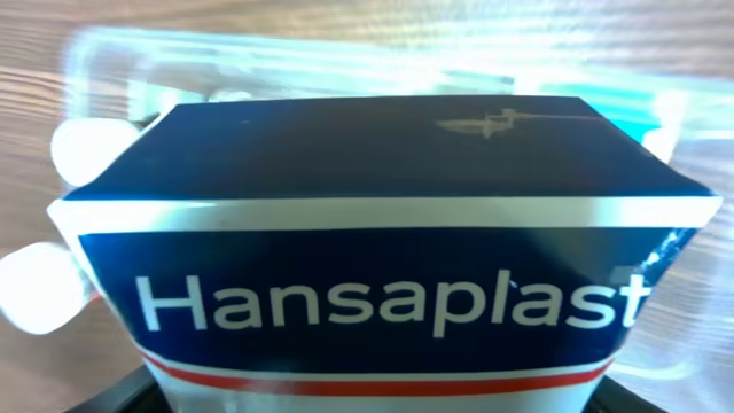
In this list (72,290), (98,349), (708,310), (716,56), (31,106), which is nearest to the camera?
(72,290)

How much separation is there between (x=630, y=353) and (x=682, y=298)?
0.048 metres

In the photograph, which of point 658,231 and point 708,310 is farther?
point 708,310

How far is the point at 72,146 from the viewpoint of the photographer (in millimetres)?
165

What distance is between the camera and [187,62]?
27.6 cm

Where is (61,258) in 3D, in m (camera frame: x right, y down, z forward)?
(-0.121, 0.022, 0.148)

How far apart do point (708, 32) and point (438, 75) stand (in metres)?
0.149

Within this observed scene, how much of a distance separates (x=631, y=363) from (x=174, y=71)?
15.00 inches

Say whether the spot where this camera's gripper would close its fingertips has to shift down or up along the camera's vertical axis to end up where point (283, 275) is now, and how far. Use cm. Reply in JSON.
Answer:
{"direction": "up", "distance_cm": 2.6}

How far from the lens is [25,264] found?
0.148m

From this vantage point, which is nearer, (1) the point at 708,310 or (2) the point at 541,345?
(2) the point at 541,345

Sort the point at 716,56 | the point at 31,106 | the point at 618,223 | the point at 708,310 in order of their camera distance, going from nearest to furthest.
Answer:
the point at 618,223, the point at 716,56, the point at 708,310, the point at 31,106

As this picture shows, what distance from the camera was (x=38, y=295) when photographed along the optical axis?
150 mm

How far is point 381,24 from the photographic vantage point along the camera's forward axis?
24.3 cm

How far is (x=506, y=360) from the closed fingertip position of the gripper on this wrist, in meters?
0.051

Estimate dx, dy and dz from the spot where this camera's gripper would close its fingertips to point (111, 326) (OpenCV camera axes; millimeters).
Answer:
(-225, 74, 234)

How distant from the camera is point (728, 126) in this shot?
0.212 meters

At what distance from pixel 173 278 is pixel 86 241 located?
0.035 ft

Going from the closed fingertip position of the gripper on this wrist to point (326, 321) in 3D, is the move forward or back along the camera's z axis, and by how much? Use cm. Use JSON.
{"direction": "back", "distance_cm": 4.8}

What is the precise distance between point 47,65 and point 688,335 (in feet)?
1.671

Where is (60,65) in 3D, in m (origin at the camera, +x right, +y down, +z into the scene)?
(-0.247, -0.113, 0.299)

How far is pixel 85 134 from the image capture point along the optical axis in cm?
16.4

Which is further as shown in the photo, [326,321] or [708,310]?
[708,310]

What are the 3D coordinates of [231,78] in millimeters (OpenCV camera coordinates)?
(-97, -92, 270)

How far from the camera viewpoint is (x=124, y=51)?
0.936ft

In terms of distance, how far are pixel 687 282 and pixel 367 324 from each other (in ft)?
0.897

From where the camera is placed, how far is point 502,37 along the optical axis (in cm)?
22.9
